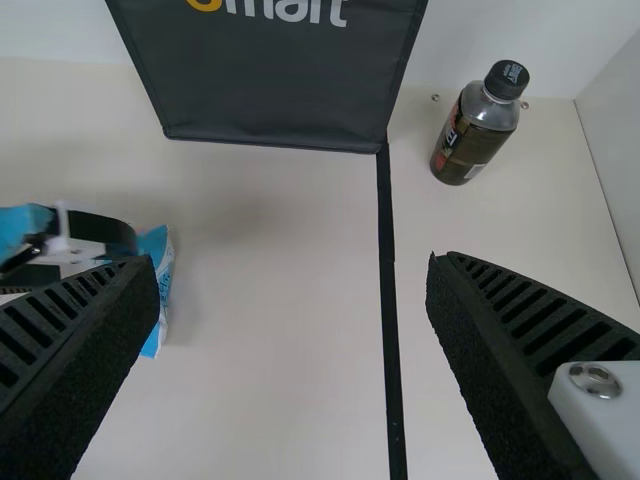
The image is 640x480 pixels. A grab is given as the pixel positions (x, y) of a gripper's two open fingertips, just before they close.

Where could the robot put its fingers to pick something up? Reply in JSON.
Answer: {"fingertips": [[472, 76], [527, 106]]}

